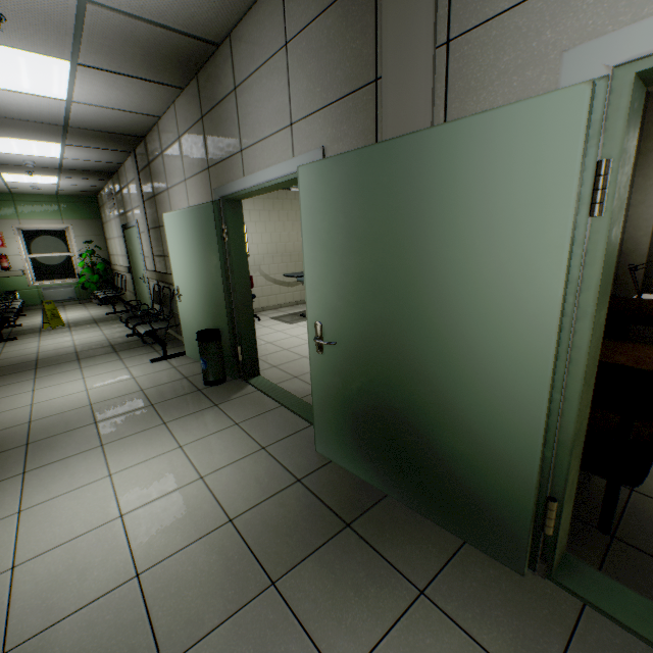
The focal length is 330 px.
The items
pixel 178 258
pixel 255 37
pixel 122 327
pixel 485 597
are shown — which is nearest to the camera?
pixel 485 597

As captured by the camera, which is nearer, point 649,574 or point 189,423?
point 649,574

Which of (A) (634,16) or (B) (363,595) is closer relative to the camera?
(A) (634,16)

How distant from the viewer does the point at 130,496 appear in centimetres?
220

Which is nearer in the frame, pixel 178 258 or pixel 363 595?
pixel 363 595

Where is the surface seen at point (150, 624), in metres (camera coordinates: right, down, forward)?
(-0.78, 1.32, 1.44)

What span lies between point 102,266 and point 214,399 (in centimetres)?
890

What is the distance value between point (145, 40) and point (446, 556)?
14.1 feet

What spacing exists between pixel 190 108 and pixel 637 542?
5124 millimetres

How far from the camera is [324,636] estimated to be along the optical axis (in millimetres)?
1370

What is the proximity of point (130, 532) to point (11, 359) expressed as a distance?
5117 mm

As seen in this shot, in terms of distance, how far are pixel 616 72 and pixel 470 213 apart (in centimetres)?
57

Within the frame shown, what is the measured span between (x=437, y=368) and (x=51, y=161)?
26.6ft

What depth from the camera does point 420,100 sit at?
1549mm

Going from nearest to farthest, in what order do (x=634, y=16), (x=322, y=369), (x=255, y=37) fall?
(x=634, y=16), (x=322, y=369), (x=255, y=37)

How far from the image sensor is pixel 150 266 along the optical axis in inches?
261

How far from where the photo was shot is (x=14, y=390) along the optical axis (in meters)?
4.02

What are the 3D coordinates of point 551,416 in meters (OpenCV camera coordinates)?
(0.94, 0.38, 1.36)

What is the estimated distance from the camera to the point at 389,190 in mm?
1604

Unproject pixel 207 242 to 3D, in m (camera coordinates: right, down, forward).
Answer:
(-1.34, -0.95, 3.68)

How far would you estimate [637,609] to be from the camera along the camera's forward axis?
4.55 feet

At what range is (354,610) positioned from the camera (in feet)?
4.79

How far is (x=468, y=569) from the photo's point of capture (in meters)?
1.61
